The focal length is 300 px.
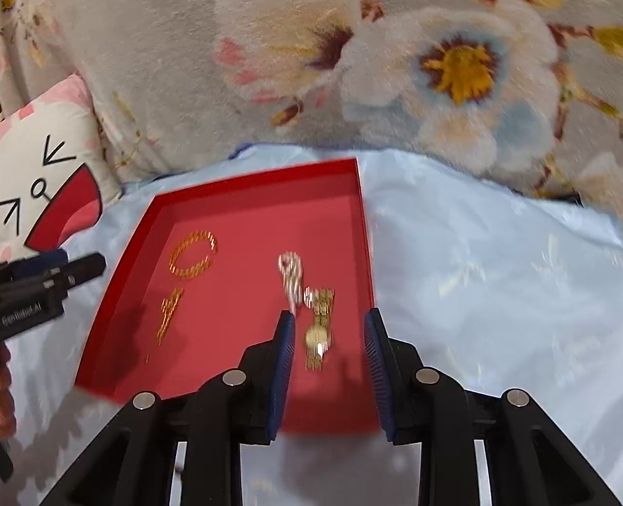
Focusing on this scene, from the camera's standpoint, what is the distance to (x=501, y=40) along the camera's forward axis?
0.16 metres

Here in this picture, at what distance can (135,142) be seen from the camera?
456mm

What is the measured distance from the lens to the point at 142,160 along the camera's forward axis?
0.49m

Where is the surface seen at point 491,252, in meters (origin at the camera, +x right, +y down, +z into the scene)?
(0.156, 0.000, 0.230)

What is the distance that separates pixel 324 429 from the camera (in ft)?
0.60

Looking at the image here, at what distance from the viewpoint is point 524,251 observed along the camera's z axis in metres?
0.22

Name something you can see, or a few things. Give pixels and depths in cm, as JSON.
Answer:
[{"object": "tray", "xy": [255, 176], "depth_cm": 31.2}]

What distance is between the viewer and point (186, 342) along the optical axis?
25.0 centimetres

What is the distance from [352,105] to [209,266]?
22.5 centimetres

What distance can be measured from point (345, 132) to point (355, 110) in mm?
33

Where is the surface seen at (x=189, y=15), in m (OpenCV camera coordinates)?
(-0.141, -0.261, 0.239)

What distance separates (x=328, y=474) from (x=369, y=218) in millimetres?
225

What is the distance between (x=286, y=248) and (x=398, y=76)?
0.20m

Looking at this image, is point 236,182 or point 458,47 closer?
point 458,47

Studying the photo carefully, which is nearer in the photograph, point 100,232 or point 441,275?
point 441,275

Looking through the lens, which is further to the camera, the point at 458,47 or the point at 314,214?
the point at 314,214

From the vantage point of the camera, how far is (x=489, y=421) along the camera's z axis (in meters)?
0.06

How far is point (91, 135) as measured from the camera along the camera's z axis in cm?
45.5
